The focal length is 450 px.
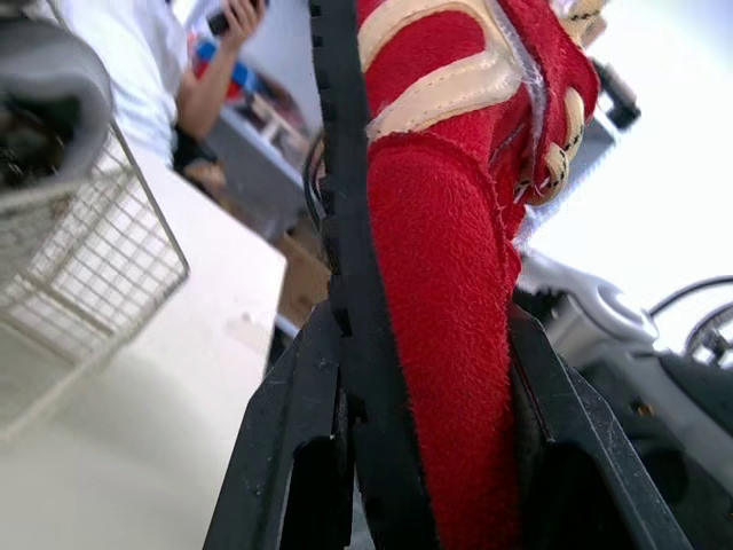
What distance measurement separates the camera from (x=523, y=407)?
0.204 feet

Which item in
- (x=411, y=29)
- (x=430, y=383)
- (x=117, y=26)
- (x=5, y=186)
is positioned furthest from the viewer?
(x=117, y=26)

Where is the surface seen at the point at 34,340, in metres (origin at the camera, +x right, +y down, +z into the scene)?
(-0.234, 0.047, 0.310)

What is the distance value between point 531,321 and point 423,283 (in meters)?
0.02

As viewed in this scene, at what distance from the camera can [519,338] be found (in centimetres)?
7.2

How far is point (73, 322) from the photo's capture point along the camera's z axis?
343mm

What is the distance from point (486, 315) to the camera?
2.50 inches

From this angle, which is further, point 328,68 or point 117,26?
point 117,26

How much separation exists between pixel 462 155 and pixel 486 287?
0.02m

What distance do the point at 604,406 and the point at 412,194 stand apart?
1.61 inches

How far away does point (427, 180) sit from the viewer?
0.07 m

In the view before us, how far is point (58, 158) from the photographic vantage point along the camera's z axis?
0.20 meters

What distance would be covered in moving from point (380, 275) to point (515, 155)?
46mm

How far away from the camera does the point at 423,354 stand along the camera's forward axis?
6.2 cm

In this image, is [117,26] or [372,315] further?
[117,26]

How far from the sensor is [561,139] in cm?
10.0

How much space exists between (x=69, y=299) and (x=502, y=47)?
35.2 centimetres

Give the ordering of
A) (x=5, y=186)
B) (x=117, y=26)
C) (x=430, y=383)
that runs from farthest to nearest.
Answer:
(x=117, y=26)
(x=5, y=186)
(x=430, y=383)

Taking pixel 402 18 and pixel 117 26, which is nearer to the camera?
pixel 402 18

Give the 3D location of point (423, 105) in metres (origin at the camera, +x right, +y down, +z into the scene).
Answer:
(0.009, -0.028, 0.076)

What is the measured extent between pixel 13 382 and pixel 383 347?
1.045 ft

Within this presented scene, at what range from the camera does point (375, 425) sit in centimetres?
6.2

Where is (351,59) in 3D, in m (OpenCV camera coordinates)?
(-0.004, -0.042, 0.088)
